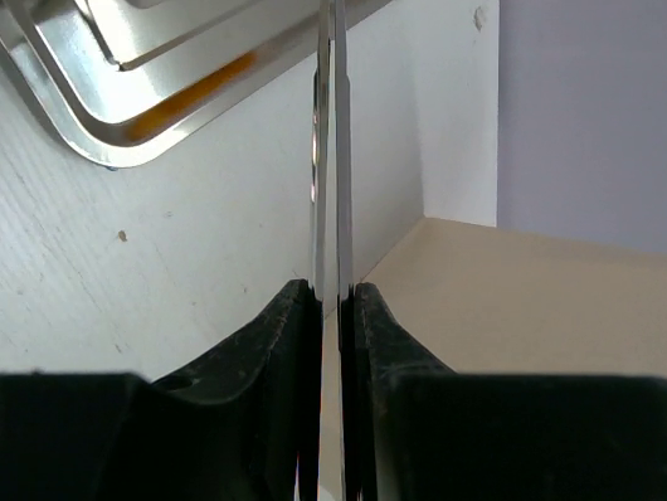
**Please report the distance between the lens and the spot at pixel <555, 110>. Answer in meters.**
About 0.58 m.

**Could you estimate how much farther the spot at pixel <568, 61> is from the camera than the spot at pixel <393, 156>? Answer in meters.**
Close to 0.08 m.

**What distance separates the spot at pixel <5, 246> from the camera? Answer in meters.**
Maybe 0.23 m.

